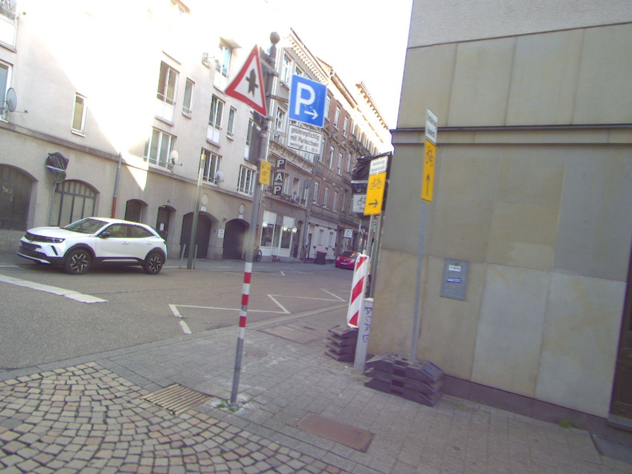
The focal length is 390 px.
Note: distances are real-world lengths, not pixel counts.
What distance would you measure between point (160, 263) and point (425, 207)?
10.4m

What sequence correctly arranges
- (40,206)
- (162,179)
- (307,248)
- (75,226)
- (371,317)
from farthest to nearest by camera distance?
1. (307,248)
2. (162,179)
3. (40,206)
4. (75,226)
5. (371,317)

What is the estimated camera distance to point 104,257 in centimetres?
1058

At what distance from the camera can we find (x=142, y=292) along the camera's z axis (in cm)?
827

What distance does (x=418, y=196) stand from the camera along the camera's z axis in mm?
4809

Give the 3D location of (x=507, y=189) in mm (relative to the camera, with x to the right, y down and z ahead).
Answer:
(2088, -496, 4403)

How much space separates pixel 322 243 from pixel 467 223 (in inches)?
1184

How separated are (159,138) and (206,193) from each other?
151 inches

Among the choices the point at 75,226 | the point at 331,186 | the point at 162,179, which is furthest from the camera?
the point at 331,186

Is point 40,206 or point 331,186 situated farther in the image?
point 331,186

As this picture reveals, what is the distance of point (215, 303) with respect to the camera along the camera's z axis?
8372mm

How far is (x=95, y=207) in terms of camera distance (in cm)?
1384

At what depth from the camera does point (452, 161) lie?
4.67 meters

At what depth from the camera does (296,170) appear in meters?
28.2

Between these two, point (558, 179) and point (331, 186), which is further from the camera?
point (331, 186)

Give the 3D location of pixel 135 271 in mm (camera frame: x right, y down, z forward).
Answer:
(-5886, 1079, 12375)

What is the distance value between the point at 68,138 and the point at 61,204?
2116mm

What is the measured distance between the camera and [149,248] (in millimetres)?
11992

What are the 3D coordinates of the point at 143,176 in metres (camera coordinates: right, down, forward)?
(-7.01, -2.35, 15.54)

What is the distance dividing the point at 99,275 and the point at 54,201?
13.8 feet

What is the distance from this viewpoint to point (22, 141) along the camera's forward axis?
11246mm

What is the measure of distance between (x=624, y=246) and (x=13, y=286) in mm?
9103

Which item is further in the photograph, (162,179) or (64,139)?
(162,179)
